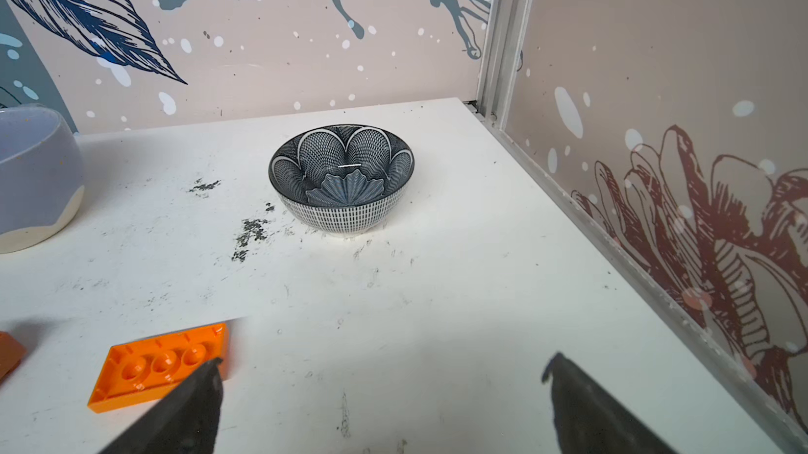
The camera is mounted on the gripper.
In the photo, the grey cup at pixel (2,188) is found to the left of the gripper.
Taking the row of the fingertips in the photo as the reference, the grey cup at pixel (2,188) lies above it.
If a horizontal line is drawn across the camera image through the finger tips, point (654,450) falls below it.
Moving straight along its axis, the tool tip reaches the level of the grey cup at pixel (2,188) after 6in.
